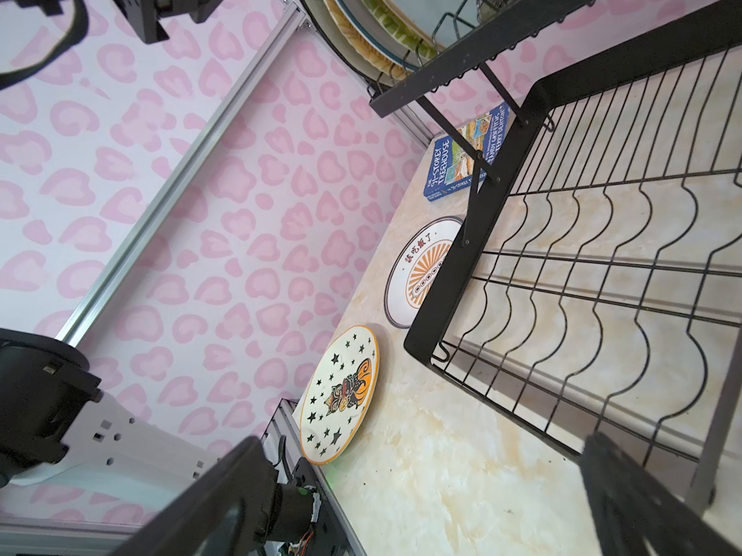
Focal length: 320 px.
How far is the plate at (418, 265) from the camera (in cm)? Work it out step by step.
True span ≈ 19.6 cm
Edges: (389, 321), (440, 218)
Apparent span = √((440 - 389)² + (321 - 218)²) = 115 px
Depth = focal length × true span / apparent span = 320 × 19.6 / 115 = 54.5 cm
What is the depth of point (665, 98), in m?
0.365
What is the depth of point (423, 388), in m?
0.444
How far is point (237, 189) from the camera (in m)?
0.680
